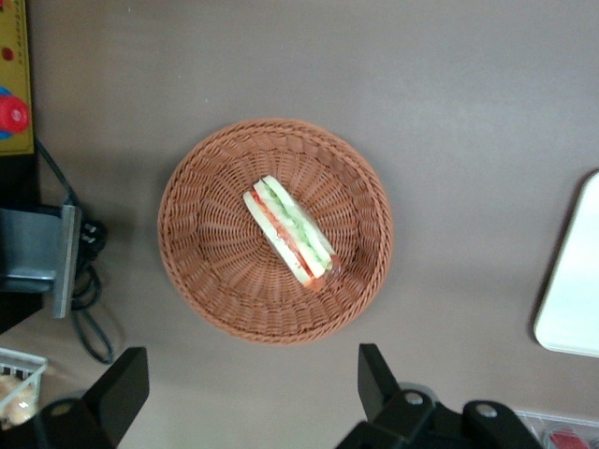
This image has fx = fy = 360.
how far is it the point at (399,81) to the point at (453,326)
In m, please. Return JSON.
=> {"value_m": 0.356}
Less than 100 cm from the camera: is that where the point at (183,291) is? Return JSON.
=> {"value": true}
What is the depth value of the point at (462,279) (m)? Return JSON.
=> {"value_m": 0.518}
